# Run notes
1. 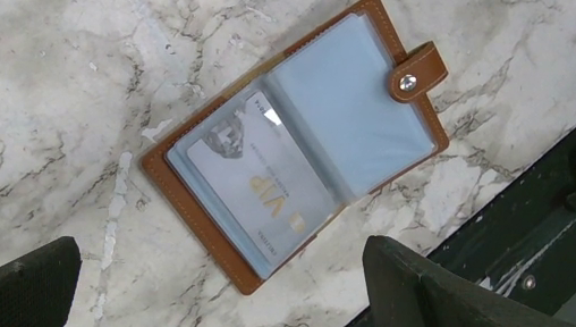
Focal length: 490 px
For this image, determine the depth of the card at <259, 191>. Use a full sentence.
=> The card at <259, 191> lies at roughly 10.8 inches from the camera.
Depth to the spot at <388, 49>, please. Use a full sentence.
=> Seen from the camera, the spot at <388, 49> lies at a depth of 10.9 inches.
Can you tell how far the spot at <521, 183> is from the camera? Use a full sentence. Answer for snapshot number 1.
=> Seen from the camera, the spot at <521, 183> lies at a depth of 15.2 inches.
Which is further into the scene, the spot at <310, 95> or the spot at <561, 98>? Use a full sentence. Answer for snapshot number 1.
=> Comparing how far the spot at <310, 95> and the spot at <561, 98> are from the camera, the farther is the spot at <561, 98>.
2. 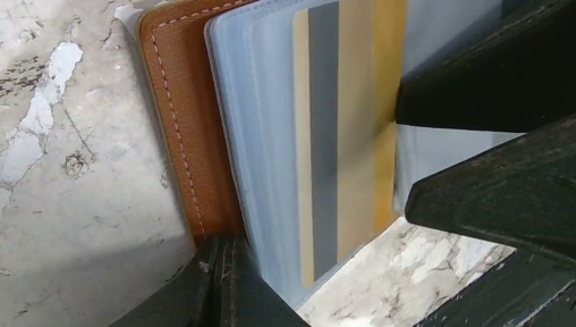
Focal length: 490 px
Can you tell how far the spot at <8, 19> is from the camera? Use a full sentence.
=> Along the camera's viewing axis, the spot at <8, 19> is 3.9 inches out.
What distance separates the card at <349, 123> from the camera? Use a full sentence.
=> From the lens, the card at <349, 123> is about 6.1 inches away.
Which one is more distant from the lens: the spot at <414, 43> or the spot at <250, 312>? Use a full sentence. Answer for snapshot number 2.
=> Of the spot at <414, 43> and the spot at <250, 312>, the more remote from the camera is the spot at <414, 43>.
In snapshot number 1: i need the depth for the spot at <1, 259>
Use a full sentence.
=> From where the picture was taken, the spot at <1, 259> is about 9.0 inches away.
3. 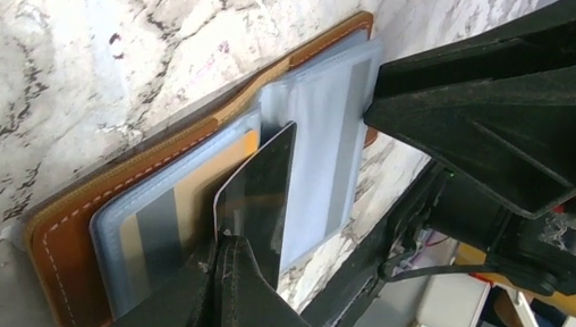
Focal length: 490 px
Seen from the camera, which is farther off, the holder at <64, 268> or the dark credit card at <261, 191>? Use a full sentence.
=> Between the dark credit card at <261, 191> and the holder at <64, 268>, the one that lies farther from the camera is the dark credit card.
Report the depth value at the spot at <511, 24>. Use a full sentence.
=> The z-distance from the camera to the spot at <511, 24> is 7.7 inches.
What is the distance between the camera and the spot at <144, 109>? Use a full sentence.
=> Measured from the camera, the spot at <144, 109> is 4.7 inches away.
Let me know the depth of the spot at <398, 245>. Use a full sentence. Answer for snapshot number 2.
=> The range from the camera to the spot at <398, 245> is 8.5 inches.
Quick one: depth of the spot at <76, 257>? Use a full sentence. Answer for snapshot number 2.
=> The camera's distance to the spot at <76, 257> comes out to 4.9 inches.
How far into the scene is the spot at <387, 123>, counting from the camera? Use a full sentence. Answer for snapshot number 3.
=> The depth of the spot at <387, 123> is 8.0 inches.
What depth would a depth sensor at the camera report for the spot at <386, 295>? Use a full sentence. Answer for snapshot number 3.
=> The camera sees the spot at <386, 295> at a depth of 20.5 inches.
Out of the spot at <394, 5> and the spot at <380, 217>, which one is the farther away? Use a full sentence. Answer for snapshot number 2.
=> As for the spot at <394, 5> and the spot at <380, 217>, the farther away is the spot at <380, 217>.
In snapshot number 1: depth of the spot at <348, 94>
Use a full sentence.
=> The camera sees the spot at <348, 94> at a depth of 11.0 inches.
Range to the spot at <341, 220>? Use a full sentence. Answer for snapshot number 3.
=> From where the picture was taken, the spot at <341, 220> is about 9.3 inches away.
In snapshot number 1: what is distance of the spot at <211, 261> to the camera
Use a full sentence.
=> The camera depth at the spot at <211, 261> is 10.9 inches.
